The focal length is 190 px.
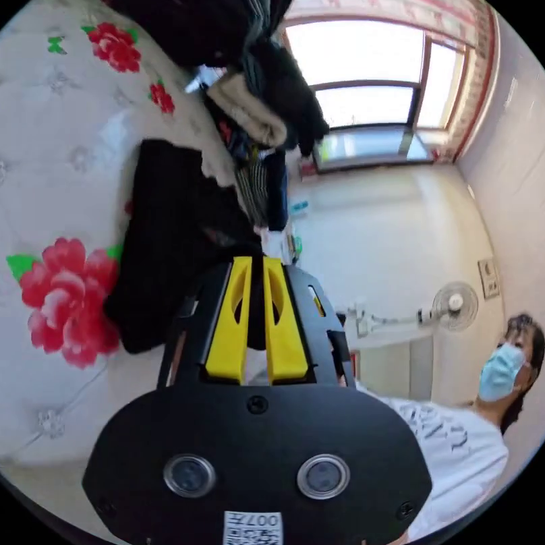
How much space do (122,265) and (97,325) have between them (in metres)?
0.080

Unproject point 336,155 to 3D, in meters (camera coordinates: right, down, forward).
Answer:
(0.738, -1.285, 1.801)

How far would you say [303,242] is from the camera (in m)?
2.019

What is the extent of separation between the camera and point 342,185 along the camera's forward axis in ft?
6.328

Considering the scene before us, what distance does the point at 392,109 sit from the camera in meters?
1.307

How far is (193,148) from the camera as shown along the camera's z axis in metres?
0.378

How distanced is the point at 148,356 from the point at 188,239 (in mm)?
212

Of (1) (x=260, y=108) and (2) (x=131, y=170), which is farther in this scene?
(1) (x=260, y=108)

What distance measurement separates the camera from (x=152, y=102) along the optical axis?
0.228 meters

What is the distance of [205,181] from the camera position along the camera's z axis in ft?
1.338

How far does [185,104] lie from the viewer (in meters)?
0.331

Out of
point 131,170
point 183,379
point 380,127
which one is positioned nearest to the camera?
point 183,379

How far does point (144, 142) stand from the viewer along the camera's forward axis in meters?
0.205

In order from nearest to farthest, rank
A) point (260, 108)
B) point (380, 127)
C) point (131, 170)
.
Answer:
1. point (131, 170)
2. point (260, 108)
3. point (380, 127)

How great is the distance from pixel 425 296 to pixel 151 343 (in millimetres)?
2128

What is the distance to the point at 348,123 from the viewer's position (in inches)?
63.26

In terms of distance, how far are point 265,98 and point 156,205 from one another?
1.448 feet

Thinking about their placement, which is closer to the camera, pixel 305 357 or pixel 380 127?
pixel 305 357

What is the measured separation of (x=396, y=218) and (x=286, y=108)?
1.816 meters

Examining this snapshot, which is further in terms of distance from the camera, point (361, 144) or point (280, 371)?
point (361, 144)

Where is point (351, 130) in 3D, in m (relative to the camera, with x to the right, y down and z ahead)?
(0.913, -1.566, 1.658)

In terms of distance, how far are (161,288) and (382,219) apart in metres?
2.088

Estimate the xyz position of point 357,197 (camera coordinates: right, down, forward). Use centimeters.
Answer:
(93.8, -79.7, 186.5)
